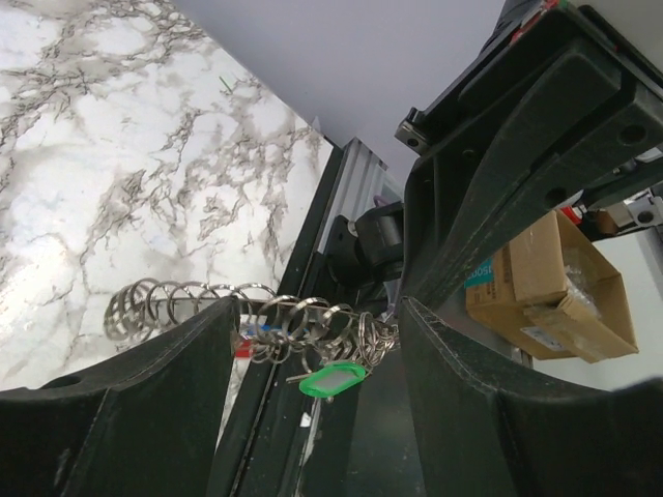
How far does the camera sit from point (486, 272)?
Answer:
78.1 centimeters.
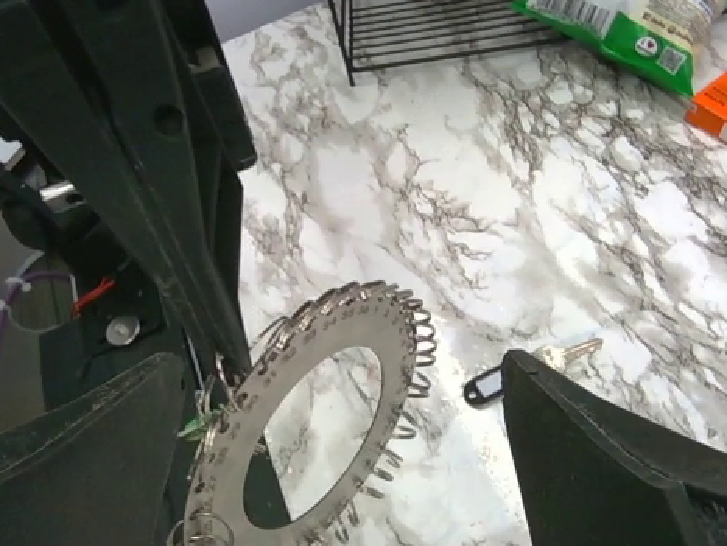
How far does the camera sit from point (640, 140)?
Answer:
52.5 centimeters.
